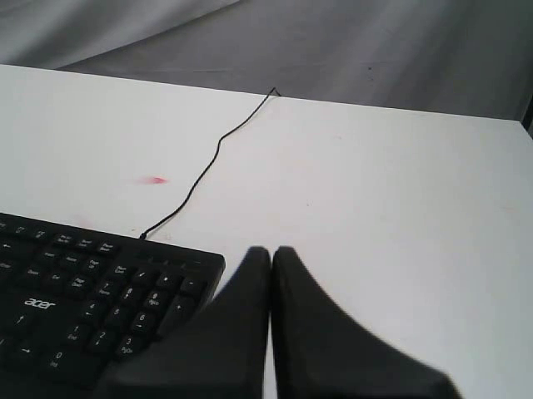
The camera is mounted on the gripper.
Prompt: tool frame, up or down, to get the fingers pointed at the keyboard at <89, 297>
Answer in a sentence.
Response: For pointing at the keyboard at <89, 297>, the required vertical shift in the gripper's own frame is down.

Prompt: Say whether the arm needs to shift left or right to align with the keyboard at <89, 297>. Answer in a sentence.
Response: Aligning the TCP with the keyboard at <89, 297> requires a shift to the left.

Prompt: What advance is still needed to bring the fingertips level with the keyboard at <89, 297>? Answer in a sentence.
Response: Along the gripper's pointing direction, the keyboard at <89, 297> lies ahead of the fingertips by 14.6cm.

